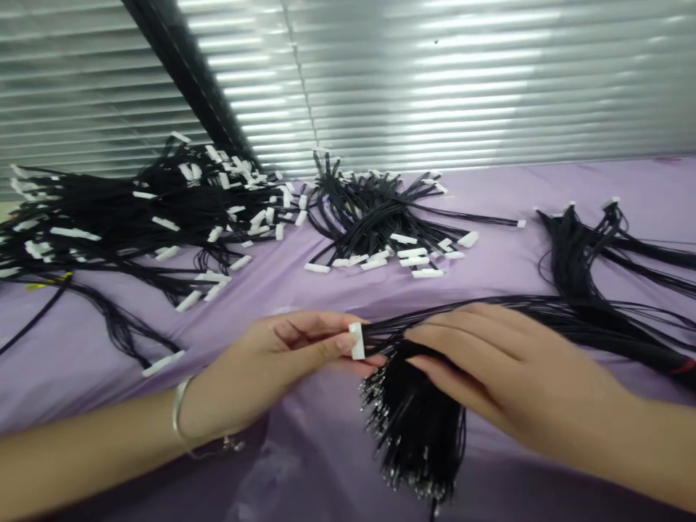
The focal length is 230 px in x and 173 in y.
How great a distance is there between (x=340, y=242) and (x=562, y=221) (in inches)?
12.13

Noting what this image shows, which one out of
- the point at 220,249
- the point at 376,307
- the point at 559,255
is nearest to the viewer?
the point at 376,307

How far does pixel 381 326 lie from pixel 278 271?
0.173m

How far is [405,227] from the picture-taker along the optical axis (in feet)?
1.019

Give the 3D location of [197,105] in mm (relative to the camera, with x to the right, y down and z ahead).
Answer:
(-238, -330, 378)

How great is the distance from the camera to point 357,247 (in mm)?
295

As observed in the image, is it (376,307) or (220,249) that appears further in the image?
(220,249)

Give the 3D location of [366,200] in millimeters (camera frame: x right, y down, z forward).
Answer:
(34, -140, 396)

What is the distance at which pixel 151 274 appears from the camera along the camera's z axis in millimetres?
313

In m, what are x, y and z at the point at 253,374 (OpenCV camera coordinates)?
(-0.055, 0.090, 0.139)

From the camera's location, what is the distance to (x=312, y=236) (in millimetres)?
345

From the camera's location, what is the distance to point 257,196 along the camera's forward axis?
0.368 meters

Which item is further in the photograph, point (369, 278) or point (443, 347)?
point (369, 278)

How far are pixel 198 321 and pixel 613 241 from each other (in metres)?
0.504

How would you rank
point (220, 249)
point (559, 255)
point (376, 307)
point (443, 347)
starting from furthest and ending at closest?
point (220, 249) → point (559, 255) → point (376, 307) → point (443, 347)

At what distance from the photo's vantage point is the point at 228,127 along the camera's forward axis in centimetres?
42.5

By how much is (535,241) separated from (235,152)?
538 millimetres

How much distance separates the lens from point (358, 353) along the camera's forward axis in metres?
0.159

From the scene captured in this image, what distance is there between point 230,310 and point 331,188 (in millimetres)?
320

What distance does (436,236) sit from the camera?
299 mm

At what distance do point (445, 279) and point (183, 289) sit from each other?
30.9 centimetres

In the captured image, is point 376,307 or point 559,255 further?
point 559,255

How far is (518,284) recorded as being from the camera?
24.3 cm
